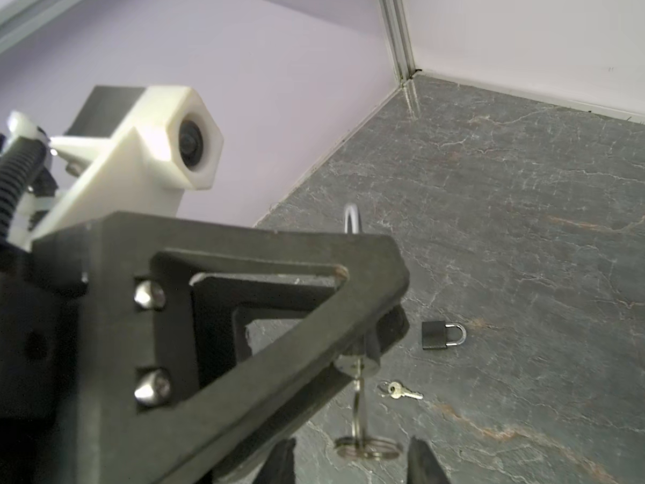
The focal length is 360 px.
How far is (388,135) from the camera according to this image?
2.248 ft

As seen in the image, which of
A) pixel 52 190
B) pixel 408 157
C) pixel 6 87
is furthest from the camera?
pixel 408 157

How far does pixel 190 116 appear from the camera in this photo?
153 millimetres

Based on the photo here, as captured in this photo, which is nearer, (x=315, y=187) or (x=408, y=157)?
(x=408, y=157)

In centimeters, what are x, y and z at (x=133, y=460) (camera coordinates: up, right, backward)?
(-4.0, -3.7, -7.2)

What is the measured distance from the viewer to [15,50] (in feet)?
1.505

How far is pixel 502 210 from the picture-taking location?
1.596 ft

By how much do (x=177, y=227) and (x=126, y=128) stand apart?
63 mm

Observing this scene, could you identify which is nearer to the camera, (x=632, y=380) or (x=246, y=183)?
(x=632, y=380)

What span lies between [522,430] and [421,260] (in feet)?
0.739

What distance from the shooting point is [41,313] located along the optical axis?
0.275 ft

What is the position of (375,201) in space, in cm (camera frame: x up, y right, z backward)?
(6.2, 9.1, -59.7)

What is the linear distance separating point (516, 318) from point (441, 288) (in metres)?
0.094

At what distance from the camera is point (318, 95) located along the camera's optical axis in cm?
71.0

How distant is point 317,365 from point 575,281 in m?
0.424

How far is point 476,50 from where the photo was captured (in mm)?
654

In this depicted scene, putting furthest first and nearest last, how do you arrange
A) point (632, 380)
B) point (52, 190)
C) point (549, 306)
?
point (549, 306), point (632, 380), point (52, 190)

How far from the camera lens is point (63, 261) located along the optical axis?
0.312ft

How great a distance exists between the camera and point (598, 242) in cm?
40.6

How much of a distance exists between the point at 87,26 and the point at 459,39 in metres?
0.588

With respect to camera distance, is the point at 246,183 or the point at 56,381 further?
the point at 246,183

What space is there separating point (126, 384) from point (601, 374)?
416mm

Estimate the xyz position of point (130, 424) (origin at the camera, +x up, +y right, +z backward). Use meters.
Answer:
(-0.035, -0.039, -0.075)
